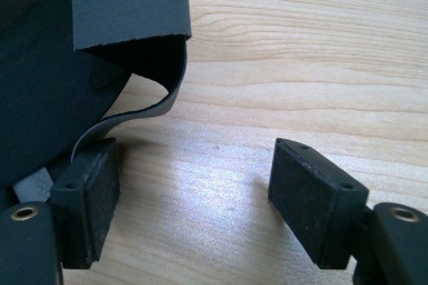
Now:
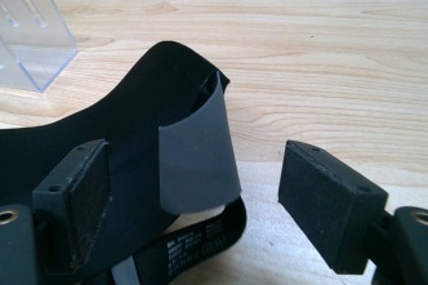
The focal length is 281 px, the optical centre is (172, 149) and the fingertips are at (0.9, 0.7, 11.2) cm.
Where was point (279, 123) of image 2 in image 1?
[222, 23]
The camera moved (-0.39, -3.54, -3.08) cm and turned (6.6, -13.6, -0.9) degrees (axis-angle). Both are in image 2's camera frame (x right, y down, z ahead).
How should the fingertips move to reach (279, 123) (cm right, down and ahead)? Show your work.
In image 1: (222, 23)
Lens distortion: small
Corrected for the turn = (222, 23) rotated by (-6.6, 13.6, 0.9) degrees = (293, 54)
Disparity in y = 54 - 123 = -69 px
Pixels from centre = 54 - 149 = -95 px
Depth = (focal length * move down - pixels from centre * move ahead) / disparity = (281 * (-3.54) - (-95) * (-3.08)) / (-69) = (-994.74 - 292.6) / (-69) = -1287.34 / (-69) = 18.7 cm
Right of the camera = (x - centre x) * depth / focal length = (279 - 172) * 18.7 / 281 = 7.1 cm
Down from the camera = (y - centre y) * depth / focal length = (123 - 149) * 18.7 / 281 = -1.7 cm
From the fingertips = (right, down, depth) - fingertips = (7.1, -1.7, 18.7) - (0.9, 0.7, 11.2) = (6.2, -2.4, 7.5) cm
Would the fingertips close on that exact spot? no
